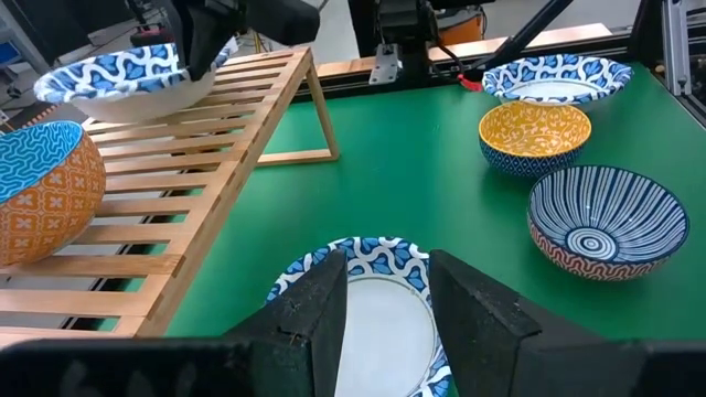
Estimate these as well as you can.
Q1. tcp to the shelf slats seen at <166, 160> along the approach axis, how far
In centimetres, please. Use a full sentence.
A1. Looking down the gripper's axis, the fingertips are behind the shelf slats seen at <166, 160> by 20.6 cm.

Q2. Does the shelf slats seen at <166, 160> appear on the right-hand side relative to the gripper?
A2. Nope.

